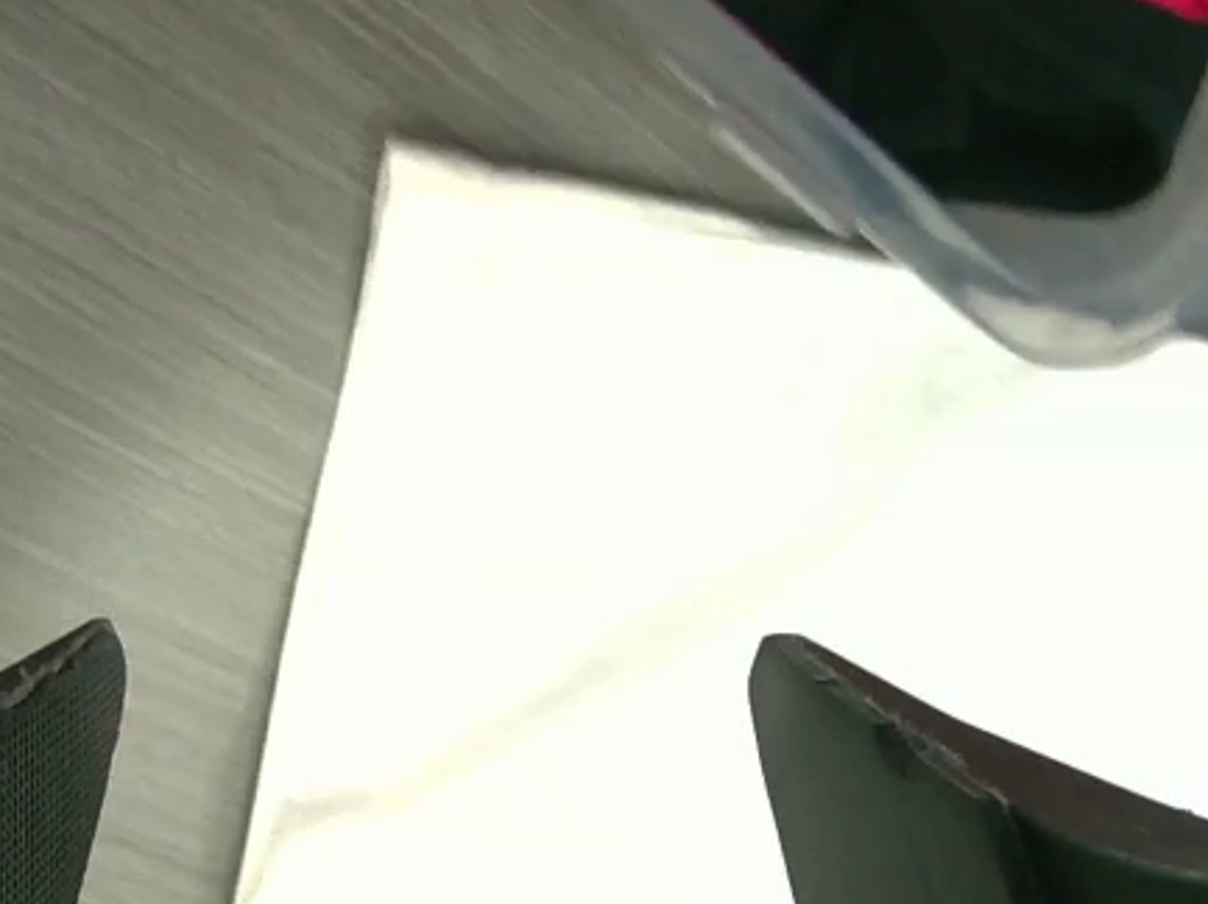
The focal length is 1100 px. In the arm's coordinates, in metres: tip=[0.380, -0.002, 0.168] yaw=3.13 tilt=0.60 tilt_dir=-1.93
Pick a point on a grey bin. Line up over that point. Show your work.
Grey bin: pixel (1067, 285)
Going straight down, the gripper lands at: (322, 405)
Error right in the picture: about 0.154 m
Error up in the picture: about 0.038 m
Picture right, in the arm's axes = (cos(yaw), sin(yaw)) = (cos(3.13), sin(3.13)) = (-1.000, 0.012)
Picture up, in the arm's axes = (-sin(yaw), cos(yaw)) = (-0.012, -1.000)
Move = error right * picture right + error up * picture up = 0.154 * (-1.000, 0.012) + 0.038 * (-0.012, -1.000) = (-0.154, -0.036) m
Target = tip + move = (0.380, -0.002) + (-0.154, -0.036) = (0.226, -0.038) m
Distance to move = sqrt((-0.154)^2 + (-0.036)^2) = 0.158 m
Lined up before the move (within 0.02 m)? 0.158 >= 0.02, so no
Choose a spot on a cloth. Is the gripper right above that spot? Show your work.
Cloth: pixel (645, 436)
Going straight down, the gripper lands at: (322, 405)
Error right in the picture: about 0.091 m
Error up in the picture: about -0.013 m
Picture right, in the arm's axes = (cos(yaw), sin(yaw)) = (cos(3.13), sin(3.13)) = (-1.000, 0.012)
Picture up, in the arm's axes = (-sin(yaw), cos(yaw)) = (-0.012, -1.000)
Move = error right * picture right + error up * picture up = 0.091 * (-1.000, 0.012) + (-0.013) * (-0.012, -1.000) = (-0.091, 0.014) m
Target = tip + move = (0.380, -0.002) + (-0.091, 0.014) = (0.289, 0.012) m
Distance to move = sqrt((-0.091)^2 + 0.014^2) = 0.092 m
Lined up (within 0.02 m)? 0.092 >= 0.02, so no
